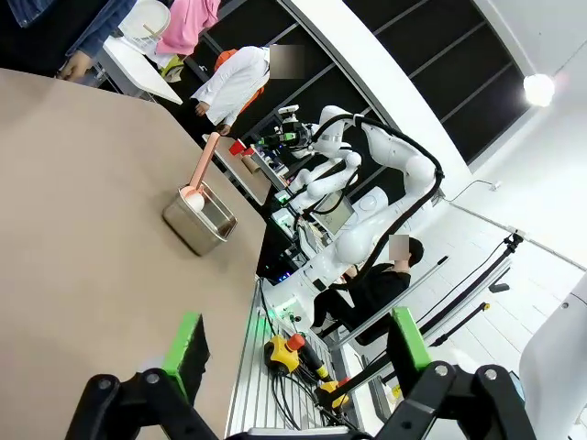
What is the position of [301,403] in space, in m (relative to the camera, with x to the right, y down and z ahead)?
(0.022, 0.461, 0.775)

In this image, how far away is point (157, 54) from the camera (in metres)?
2.078

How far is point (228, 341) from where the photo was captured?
456mm

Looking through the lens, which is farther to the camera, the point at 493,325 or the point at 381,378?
the point at 493,325

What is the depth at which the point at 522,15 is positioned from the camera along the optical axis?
2.851 metres

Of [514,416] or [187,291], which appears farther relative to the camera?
[187,291]

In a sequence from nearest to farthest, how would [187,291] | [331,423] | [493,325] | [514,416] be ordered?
[514,416] → [187,291] → [331,423] → [493,325]

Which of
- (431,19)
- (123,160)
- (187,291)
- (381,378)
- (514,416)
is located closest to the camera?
(514,416)

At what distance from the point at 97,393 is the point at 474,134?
4.898 meters

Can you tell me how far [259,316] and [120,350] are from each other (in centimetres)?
71.2

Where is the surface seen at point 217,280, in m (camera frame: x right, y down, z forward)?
(-0.130, 0.097, 0.563)

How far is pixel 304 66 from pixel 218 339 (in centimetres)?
440.8

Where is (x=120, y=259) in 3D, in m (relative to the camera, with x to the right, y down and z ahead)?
(-0.211, 0.043, 0.370)

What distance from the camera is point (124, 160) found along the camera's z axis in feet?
1.821

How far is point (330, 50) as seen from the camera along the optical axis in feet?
13.137

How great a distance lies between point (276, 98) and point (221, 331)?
172.04 inches

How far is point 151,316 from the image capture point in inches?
13.85

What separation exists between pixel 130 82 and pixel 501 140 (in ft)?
15.074

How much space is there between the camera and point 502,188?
3449 mm

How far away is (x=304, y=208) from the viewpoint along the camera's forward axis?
2.233 meters

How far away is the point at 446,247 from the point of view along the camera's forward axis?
11.872 ft

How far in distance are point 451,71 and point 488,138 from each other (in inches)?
42.58

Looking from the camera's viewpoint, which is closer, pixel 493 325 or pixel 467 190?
pixel 493 325
